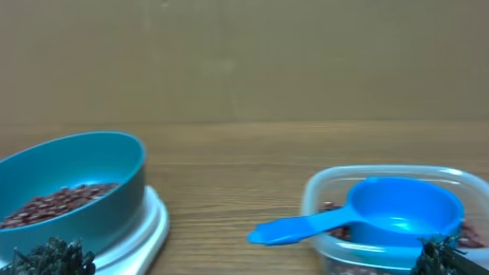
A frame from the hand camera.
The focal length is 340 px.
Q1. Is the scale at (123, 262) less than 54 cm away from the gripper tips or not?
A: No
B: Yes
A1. B

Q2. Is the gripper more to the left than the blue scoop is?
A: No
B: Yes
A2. B

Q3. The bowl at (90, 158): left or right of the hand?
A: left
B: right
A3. A

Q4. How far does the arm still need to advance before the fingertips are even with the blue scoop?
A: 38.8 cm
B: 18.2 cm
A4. B

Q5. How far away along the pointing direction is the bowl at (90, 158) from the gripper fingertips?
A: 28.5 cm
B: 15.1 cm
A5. A

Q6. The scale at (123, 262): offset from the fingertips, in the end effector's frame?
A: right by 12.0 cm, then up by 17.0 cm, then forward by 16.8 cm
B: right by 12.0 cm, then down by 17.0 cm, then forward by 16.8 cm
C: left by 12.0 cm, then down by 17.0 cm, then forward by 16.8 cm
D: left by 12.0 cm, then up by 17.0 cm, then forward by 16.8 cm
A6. C

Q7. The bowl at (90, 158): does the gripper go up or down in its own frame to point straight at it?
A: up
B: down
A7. B

